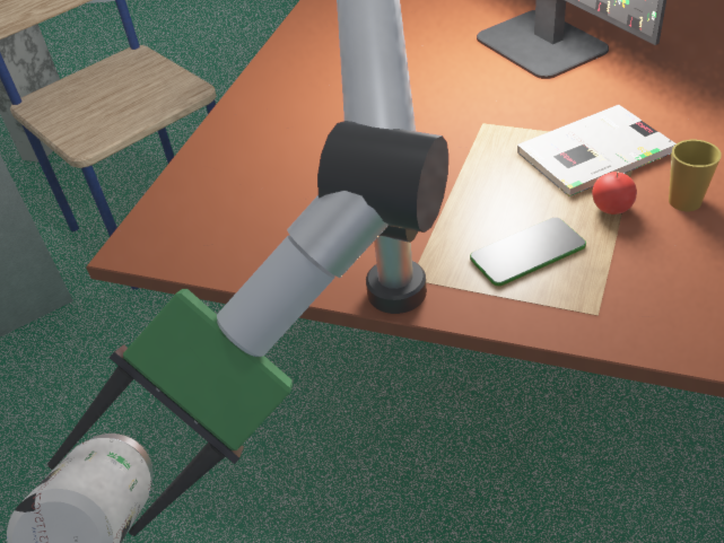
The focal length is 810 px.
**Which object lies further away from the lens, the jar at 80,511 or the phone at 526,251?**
the phone

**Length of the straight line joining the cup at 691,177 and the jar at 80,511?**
37.6 in

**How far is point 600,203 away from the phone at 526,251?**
5.4 in

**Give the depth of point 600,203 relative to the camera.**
46.7 in

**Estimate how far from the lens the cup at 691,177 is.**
45.2 in

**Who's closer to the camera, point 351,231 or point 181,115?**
point 351,231

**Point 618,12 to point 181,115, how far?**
46.4 in

